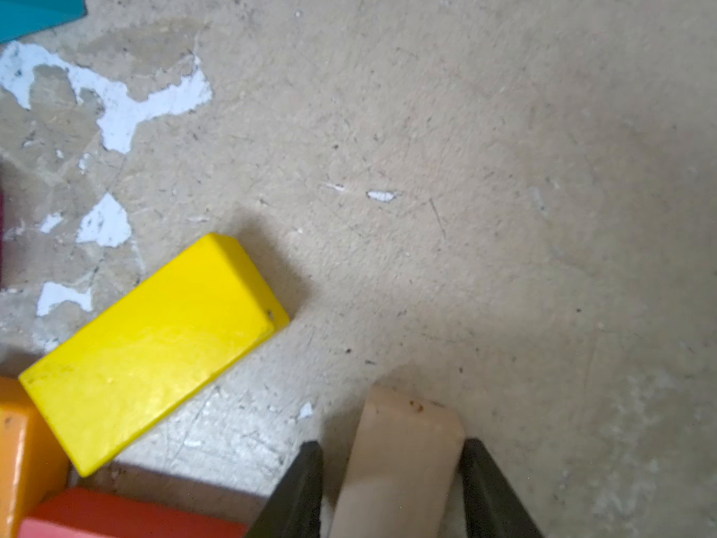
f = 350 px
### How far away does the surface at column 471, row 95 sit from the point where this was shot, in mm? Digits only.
97

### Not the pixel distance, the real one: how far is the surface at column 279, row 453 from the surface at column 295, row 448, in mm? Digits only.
5

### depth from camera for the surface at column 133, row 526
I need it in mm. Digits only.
97

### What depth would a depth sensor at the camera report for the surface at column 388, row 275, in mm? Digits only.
99

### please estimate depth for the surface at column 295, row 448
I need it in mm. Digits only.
102

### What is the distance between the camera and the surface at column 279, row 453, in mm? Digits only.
102

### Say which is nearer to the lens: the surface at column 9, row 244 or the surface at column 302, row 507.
surface at column 302, row 507

